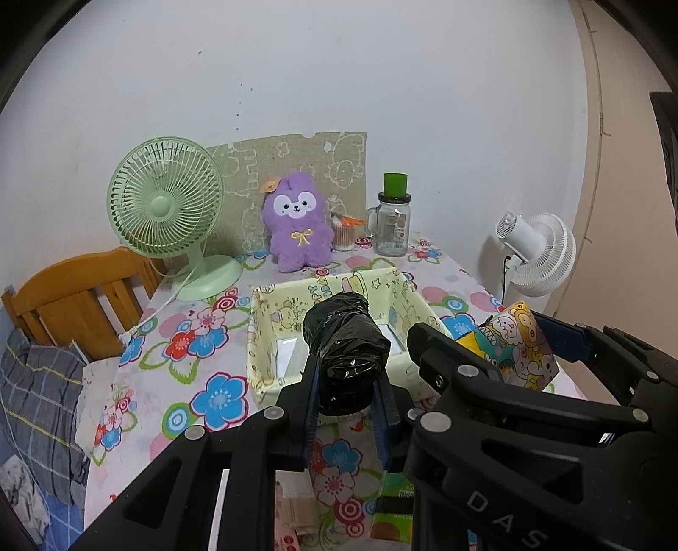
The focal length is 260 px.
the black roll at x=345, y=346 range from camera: 10.6 cm
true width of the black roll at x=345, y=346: 3.1 cm
